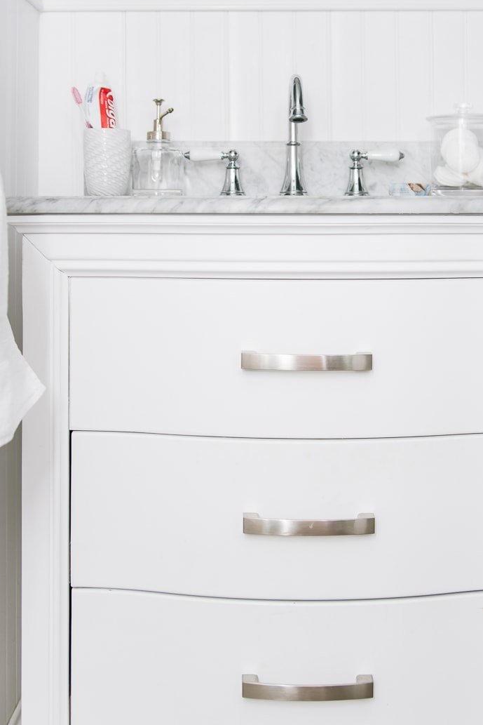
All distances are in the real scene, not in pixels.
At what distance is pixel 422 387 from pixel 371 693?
386mm

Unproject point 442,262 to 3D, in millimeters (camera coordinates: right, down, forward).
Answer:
(253, -126, 931)

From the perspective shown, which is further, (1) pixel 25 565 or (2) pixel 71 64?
(2) pixel 71 64

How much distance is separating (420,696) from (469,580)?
158 mm

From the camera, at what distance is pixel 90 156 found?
1242 mm

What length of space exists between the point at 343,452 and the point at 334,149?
66 centimetres

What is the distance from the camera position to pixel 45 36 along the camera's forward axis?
1383mm

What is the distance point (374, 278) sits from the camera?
3.06ft

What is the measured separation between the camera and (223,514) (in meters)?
0.97

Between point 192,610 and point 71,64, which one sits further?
point 71,64

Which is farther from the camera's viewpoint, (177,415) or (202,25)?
(202,25)

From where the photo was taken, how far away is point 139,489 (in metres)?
0.98

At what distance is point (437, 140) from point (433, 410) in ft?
1.78

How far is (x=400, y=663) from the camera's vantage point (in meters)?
0.98

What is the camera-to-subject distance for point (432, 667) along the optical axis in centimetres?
98

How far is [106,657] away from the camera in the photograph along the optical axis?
1.01 meters

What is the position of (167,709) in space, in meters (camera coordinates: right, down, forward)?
(-0.09, 0.44, 1.00)

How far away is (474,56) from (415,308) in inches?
27.0

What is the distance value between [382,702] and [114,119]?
38.5 inches

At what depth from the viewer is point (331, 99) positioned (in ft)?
4.49

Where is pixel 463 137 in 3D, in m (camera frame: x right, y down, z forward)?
(0.36, -0.37, 1.19)
